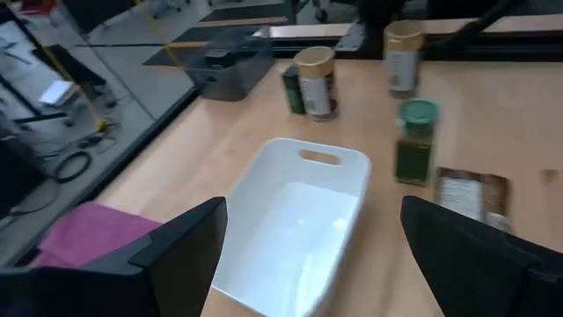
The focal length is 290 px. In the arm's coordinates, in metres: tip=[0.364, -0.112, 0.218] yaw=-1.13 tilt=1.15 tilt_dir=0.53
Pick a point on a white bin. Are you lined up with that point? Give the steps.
White bin: at (299, 221)
Spot straight below the gripper: below the image
Error right in the image: about -0.034 m
Error up in the image: about 0.145 m
Image right, in the arm's axes = (cos(yaw), sin(yaw)) = (cos(-1.13), sin(-1.13)) = (0.427, -0.904)
Image up, in the arm's axes = (-sin(yaw), cos(yaw)) = (0.904, 0.427)
Move = error right * image right + error up * image up = -0.034 * (0.427, -0.904) + 0.145 * (0.904, 0.427) = (0.117, 0.093) m
Goal = tip + move = (0.364, -0.112) + (0.117, 0.093) = (0.481, -0.019) m
Distance to move = sqrt(0.117^2 + 0.093^2) = 0.149 m
Lined up (within 0.02 m)? 0.149 >= 0.02, so no
